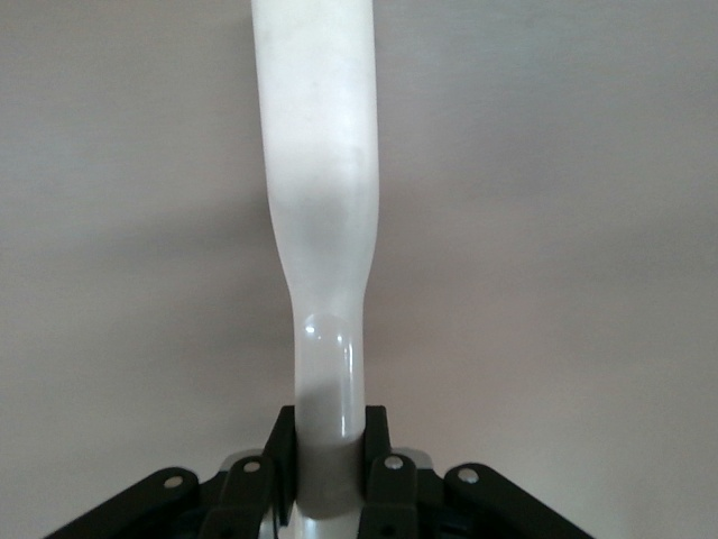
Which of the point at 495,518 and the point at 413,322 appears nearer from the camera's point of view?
the point at 495,518

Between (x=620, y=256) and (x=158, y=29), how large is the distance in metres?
0.335

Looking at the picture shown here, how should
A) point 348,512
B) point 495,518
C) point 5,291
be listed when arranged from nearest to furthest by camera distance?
point 495,518
point 348,512
point 5,291

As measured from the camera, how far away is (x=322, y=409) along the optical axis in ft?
0.487

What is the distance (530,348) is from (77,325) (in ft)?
1.117

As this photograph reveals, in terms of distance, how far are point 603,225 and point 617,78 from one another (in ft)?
0.305

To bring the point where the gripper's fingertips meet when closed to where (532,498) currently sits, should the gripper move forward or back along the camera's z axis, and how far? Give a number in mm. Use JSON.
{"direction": "back", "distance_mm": 63}

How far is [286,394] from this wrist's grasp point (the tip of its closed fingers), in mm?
190

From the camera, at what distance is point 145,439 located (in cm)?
35.9

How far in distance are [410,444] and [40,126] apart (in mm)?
352

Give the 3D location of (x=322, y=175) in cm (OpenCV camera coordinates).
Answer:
(-1.3, -3.2, 14.5)

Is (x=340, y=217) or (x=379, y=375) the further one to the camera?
(x=379, y=375)

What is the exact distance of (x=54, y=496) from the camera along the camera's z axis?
0.385 meters

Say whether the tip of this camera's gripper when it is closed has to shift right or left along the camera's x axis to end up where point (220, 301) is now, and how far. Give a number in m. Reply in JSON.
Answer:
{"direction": "left", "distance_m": 0.092}

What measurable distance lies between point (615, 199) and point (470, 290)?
113 millimetres

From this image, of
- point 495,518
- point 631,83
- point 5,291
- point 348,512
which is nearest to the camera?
point 495,518

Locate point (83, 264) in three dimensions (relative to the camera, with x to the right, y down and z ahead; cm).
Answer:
(-19.7, -0.5, 30.6)

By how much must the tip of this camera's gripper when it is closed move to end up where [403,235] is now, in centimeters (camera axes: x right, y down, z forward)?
(3.9, -8.4, 13.5)

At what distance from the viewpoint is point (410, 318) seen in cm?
32.2

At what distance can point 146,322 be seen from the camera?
0.321 meters

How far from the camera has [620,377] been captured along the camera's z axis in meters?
0.335

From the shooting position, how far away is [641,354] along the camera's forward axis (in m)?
0.328

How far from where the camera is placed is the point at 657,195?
28.6 centimetres

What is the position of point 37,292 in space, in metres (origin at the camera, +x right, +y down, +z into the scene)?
(-0.237, 0.016, 0.314)

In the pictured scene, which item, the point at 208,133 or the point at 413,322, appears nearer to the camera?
the point at 208,133

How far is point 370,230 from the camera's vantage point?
0.158 metres

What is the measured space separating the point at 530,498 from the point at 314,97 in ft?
0.430
